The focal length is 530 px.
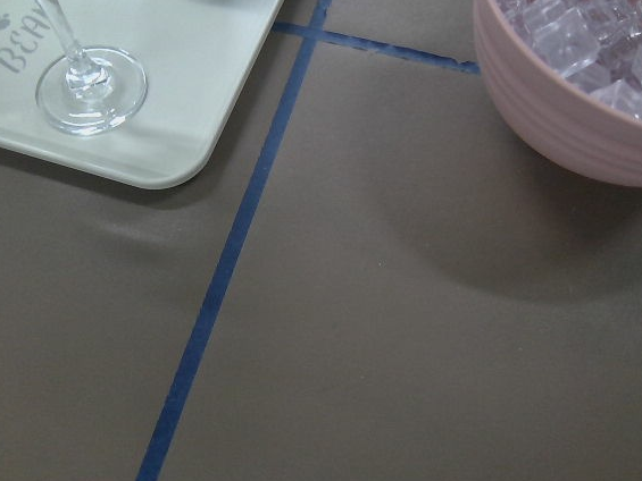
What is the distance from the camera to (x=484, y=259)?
0.300 meters

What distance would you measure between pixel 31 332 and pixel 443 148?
25.9 cm

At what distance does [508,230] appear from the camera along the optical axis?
0.308m

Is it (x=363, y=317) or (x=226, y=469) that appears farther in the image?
(x=363, y=317)

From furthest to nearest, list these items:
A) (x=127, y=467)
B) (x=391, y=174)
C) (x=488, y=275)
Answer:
1. (x=391, y=174)
2. (x=488, y=275)
3. (x=127, y=467)

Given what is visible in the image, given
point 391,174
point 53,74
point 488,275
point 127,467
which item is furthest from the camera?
point 53,74

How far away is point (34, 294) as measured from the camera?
286mm

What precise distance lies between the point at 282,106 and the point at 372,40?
0.082 m

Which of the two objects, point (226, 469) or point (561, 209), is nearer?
point (226, 469)

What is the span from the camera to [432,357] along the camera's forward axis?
10.88 inches

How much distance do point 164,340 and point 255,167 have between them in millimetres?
116

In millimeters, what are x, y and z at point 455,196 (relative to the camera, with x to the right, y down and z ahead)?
(80, -26, 316)

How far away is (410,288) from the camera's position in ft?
0.958

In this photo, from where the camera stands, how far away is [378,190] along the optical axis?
12.50 inches

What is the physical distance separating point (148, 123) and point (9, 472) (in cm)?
20.8

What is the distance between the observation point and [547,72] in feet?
0.772

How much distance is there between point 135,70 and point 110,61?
18 millimetres

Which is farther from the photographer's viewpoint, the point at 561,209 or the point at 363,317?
the point at 561,209

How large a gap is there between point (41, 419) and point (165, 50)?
0.791ft

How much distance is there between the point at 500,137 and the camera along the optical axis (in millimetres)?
334

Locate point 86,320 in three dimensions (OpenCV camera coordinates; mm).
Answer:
(-125, 43, 281)

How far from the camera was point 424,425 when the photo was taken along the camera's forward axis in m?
0.262

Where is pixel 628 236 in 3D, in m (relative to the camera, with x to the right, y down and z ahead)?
(0.178, -0.002, 0.308)
